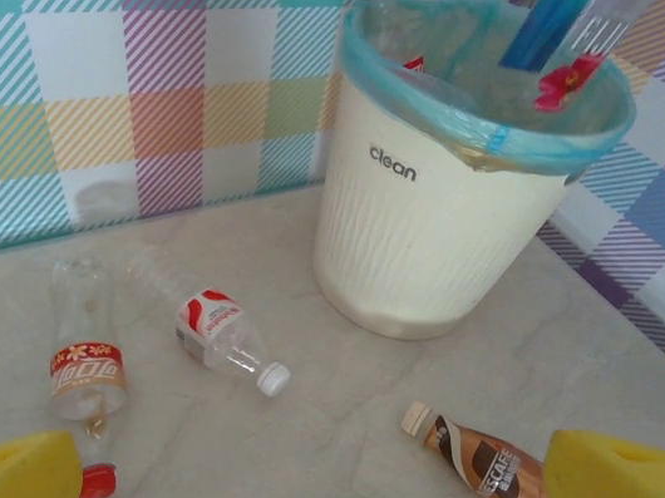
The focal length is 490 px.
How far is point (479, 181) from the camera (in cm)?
39.2
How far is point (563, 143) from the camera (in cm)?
37.0
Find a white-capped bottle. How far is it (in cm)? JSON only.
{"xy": [216, 329], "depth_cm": 47.8}
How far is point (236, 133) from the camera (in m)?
0.653
